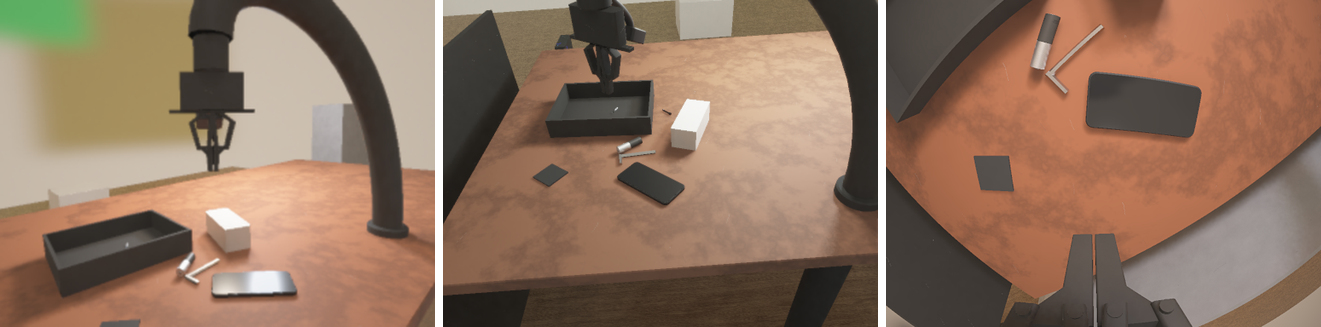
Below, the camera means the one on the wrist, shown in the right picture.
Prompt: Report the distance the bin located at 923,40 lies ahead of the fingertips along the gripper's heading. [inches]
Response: 8.4in

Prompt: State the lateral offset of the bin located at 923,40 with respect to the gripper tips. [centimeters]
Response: 23.3cm to the left

